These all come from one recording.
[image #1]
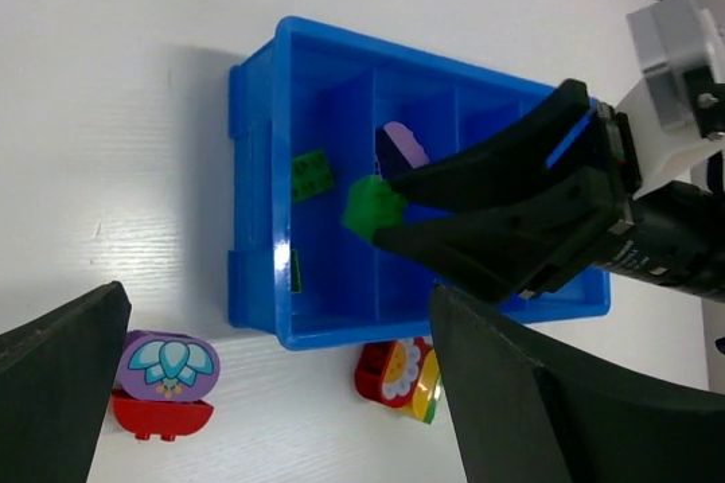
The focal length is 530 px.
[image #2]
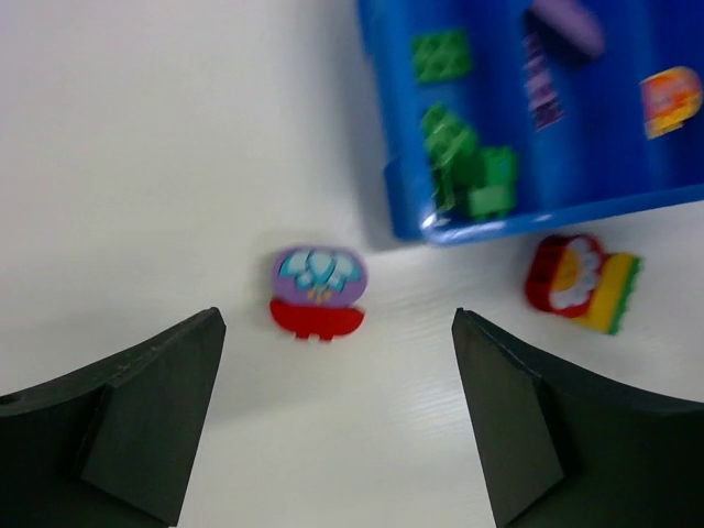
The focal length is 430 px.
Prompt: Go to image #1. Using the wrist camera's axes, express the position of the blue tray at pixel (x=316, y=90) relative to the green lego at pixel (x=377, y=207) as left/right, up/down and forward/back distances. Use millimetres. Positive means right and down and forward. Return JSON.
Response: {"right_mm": -32, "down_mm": -96, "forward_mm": 101}

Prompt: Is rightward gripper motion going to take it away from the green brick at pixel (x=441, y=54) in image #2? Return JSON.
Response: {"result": false}

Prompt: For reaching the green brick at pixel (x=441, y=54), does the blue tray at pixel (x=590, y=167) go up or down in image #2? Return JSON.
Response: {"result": "up"}

